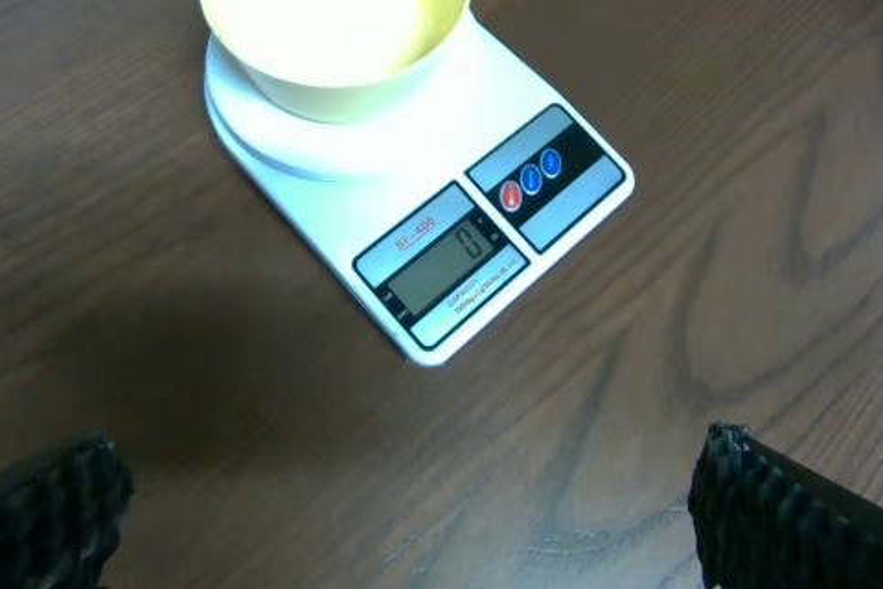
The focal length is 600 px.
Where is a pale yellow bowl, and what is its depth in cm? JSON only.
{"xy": [333, 0], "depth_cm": 29.9}
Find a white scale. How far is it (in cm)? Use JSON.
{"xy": [440, 196], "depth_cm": 29.1}
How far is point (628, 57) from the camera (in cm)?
35.6
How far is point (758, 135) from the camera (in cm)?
33.9
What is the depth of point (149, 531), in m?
0.25
